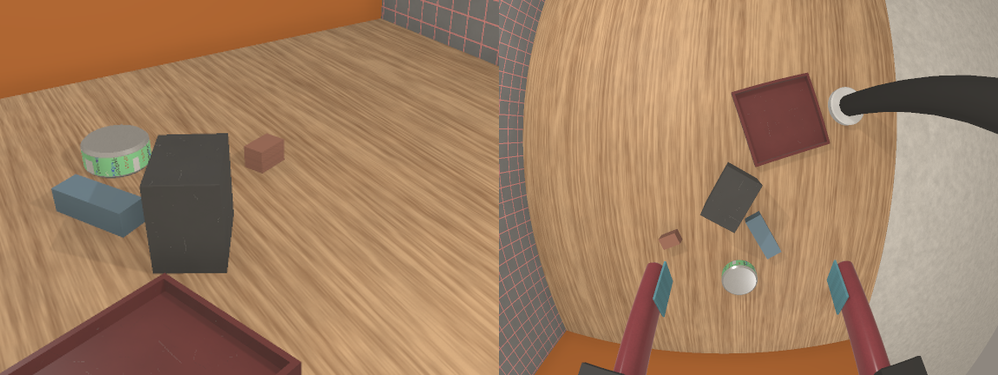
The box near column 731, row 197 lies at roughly 42 centimetres from the camera.
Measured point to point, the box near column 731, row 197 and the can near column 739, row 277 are 21 centimetres apart.
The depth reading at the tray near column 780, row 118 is 49 centimetres.
